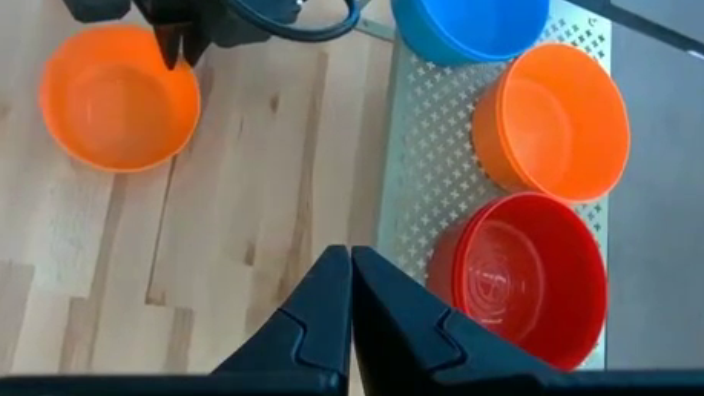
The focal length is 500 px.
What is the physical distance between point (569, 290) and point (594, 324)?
28 millimetres

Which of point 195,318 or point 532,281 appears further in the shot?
point 195,318

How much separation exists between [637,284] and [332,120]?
71.42 inches

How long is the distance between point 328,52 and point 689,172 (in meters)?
2.142

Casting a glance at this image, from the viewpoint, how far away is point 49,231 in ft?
1.261

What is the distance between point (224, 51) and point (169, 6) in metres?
0.139

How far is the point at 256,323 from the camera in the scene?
1.465 feet

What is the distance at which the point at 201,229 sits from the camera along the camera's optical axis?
43.6 cm

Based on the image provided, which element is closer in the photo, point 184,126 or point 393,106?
point 393,106

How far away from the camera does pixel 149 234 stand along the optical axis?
0.417m

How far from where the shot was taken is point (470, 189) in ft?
1.297

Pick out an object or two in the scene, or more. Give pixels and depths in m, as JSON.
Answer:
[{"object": "perforated tray", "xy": [422, 158], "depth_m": 0.381}]

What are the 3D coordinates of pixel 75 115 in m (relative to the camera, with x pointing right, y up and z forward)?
(-0.230, 0.068, 0.396)

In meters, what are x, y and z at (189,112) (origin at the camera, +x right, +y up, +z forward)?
(-0.144, 0.075, 0.429)

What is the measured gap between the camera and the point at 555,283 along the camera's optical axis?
38.0 cm

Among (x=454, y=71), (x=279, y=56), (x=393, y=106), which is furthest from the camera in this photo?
(x=279, y=56)

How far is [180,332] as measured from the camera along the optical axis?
418mm

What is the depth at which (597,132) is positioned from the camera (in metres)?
0.412
